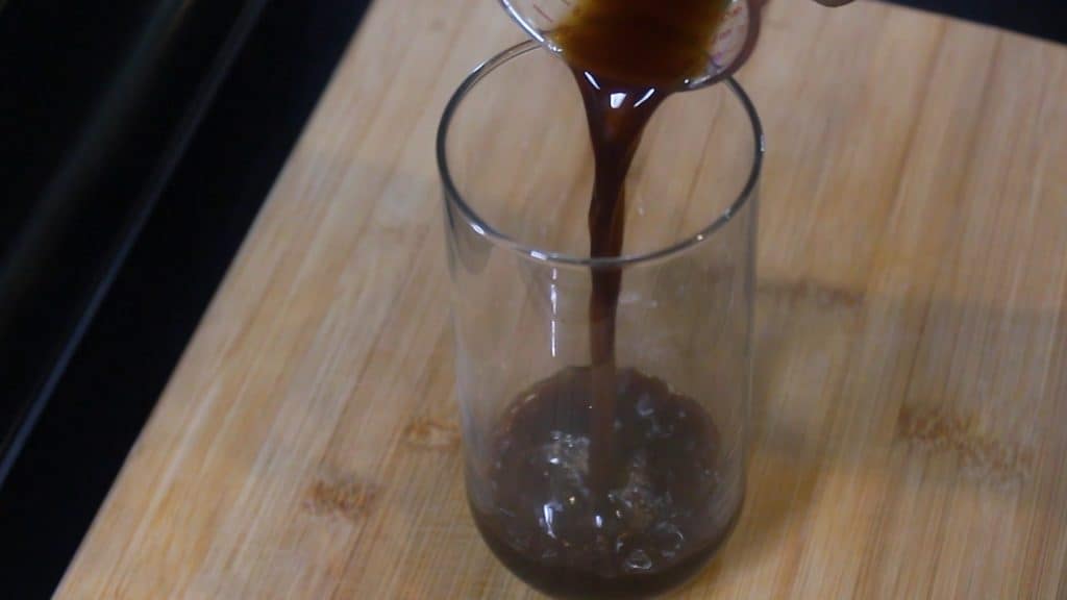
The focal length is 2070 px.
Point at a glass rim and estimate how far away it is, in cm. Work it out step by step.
Position in the image: (571, 257)
Edge pixels: (440, 158), (747, 203)
Size in the image = √((747 − 440)² + (203 − 158)²) = 310 px
True size ≈ 7.1 cm
Distance from the camera = focal length × true size ÷ size in the image = 2070 × 7.1 ÷ 310 = 47.4 cm
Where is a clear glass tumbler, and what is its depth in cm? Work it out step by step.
Position in the image: (540, 329)
Edge pixels: (557, 59), (617, 594)
Size in the image = √((617 − 557)² + (594 − 59)²) = 538 px
True size ≈ 13.5 cm
Distance from the camera = focal length × true size ÷ size in the image = 2070 × 13.5 ÷ 538 = 51.9 cm
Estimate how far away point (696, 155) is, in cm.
51.2
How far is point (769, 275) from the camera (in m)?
0.597
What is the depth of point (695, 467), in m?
0.526
